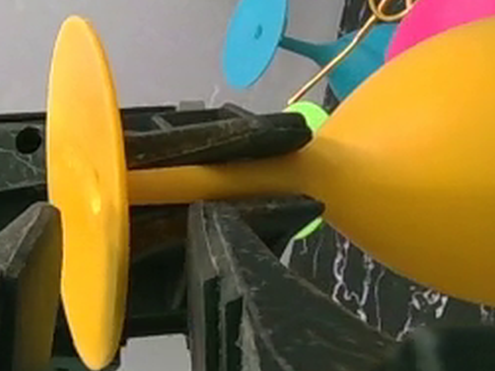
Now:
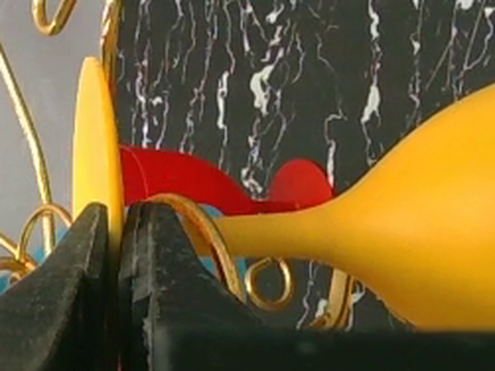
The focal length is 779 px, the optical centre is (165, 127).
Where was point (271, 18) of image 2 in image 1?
out of view
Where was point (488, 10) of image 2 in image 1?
out of view
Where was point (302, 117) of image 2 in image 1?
out of view
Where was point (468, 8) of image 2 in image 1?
out of view
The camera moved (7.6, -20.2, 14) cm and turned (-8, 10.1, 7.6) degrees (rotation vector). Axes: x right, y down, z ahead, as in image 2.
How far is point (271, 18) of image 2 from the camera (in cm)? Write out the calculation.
In image 1: out of view, so can't triangulate
Depth by eye ≈ 65.8 cm
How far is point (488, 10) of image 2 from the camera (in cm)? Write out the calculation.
In image 1: out of view, so can't triangulate
Depth by eye ≈ 48.5 cm
